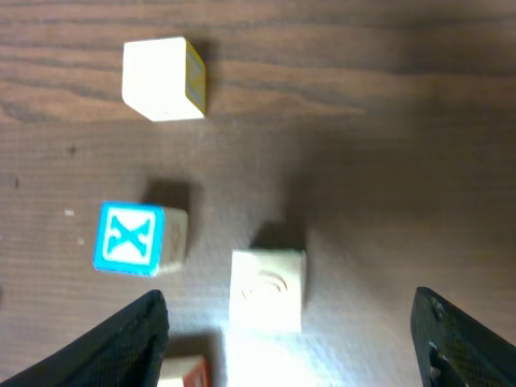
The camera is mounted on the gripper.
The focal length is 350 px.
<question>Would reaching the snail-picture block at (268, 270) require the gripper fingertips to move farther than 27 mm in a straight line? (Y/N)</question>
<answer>Y</answer>
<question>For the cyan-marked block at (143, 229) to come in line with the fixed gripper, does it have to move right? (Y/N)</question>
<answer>Y</answer>
